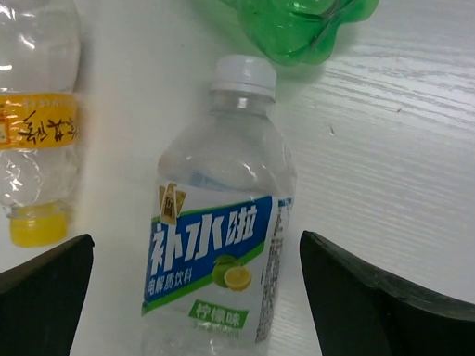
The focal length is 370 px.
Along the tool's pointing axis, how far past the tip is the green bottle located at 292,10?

2.8 in

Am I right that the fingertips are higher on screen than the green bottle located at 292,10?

No

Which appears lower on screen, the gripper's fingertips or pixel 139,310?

Pixel 139,310

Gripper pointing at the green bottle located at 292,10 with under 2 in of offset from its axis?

No

